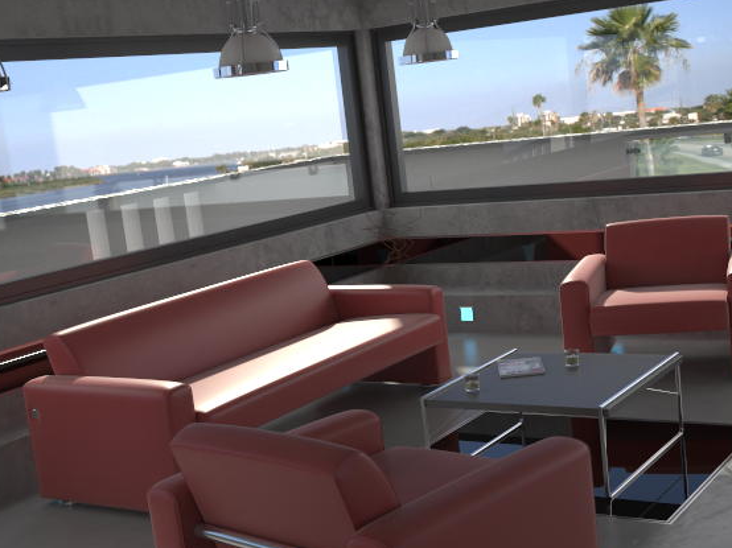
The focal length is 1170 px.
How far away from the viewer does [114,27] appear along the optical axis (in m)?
7.43

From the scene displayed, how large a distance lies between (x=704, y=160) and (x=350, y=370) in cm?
350

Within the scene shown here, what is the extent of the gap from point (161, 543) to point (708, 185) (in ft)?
18.7

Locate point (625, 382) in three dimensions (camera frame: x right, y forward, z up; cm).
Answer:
(124, 556, -52)

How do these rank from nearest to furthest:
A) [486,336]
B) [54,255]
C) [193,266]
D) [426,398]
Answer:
1. [426,398]
2. [54,255]
3. [193,266]
4. [486,336]

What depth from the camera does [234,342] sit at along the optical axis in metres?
6.96

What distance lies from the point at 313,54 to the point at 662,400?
425 cm

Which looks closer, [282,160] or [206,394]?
[206,394]

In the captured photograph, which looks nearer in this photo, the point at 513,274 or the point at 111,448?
the point at 111,448

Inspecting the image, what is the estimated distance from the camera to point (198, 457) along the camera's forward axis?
3806 mm

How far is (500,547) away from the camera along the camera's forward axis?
3584mm

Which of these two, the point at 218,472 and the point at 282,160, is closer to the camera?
the point at 218,472

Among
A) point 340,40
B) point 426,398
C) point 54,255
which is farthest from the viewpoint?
point 340,40

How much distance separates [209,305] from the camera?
6.92 m

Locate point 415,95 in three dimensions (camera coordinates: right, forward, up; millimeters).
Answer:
(412, 9763, 1477)

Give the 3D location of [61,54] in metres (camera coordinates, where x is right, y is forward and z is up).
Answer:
(-1.85, 7.20, 1.33)

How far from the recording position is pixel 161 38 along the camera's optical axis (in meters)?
7.89

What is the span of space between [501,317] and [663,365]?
3.27 m

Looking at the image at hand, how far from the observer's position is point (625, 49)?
8699mm

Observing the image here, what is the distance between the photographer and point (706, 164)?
852 cm

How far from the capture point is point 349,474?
338 centimetres

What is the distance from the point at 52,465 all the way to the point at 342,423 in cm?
214

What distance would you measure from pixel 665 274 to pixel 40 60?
415 centimetres
